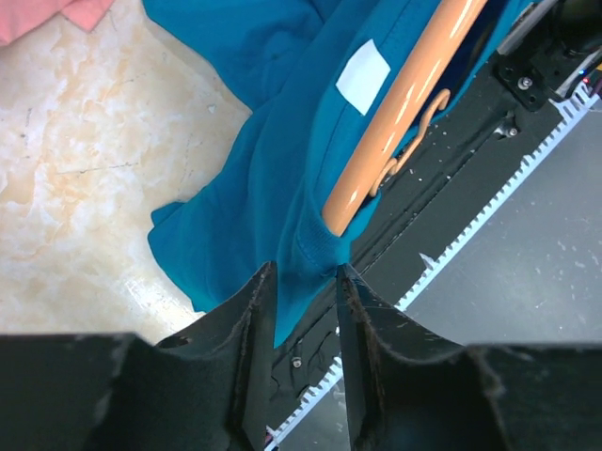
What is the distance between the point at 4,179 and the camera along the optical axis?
350 millimetres

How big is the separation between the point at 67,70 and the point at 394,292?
15.84 inches

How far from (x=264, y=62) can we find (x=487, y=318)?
0.381m

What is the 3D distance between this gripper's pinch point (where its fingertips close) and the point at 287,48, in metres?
0.285

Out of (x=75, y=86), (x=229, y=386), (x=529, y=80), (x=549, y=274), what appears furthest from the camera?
(x=549, y=274)

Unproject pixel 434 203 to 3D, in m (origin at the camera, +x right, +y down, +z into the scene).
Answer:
(0.143, -0.025, 0.409)

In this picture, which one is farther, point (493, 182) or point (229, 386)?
point (493, 182)

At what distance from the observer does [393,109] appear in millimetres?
121

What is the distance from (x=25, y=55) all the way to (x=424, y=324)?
49.1cm

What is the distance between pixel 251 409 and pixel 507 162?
1.405 ft

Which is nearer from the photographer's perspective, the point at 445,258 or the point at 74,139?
the point at 74,139

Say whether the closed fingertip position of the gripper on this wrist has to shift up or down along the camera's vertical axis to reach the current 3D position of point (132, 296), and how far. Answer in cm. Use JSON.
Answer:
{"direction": "down", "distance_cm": 5.4}

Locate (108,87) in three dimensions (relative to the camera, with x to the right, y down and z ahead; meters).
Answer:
(-0.191, -0.134, 0.353)

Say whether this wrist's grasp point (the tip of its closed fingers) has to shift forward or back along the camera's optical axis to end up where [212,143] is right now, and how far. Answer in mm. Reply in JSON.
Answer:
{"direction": "forward", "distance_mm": 224}

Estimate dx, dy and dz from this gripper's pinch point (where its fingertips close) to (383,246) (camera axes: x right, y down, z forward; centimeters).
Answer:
(8.5, 0.4, 25.9)

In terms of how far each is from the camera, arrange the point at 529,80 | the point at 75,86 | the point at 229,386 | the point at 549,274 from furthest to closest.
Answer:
1. the point at 549,274
2. the point at 529,80
3. the point at 75,86
4. the point at 229,386

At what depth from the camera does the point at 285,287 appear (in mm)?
161

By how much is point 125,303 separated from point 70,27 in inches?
10.75

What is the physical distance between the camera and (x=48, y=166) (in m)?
0.354

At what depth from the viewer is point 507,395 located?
0.103 feet

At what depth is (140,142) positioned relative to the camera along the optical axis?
0.363 metres

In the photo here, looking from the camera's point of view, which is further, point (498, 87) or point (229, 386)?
point (498, 87)

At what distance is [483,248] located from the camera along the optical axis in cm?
42.4

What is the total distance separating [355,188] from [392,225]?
0.291m

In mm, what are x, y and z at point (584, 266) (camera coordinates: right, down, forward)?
(341, 49, 444)

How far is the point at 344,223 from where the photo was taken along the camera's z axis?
5.28 inches

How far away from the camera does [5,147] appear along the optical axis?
1.138 feet
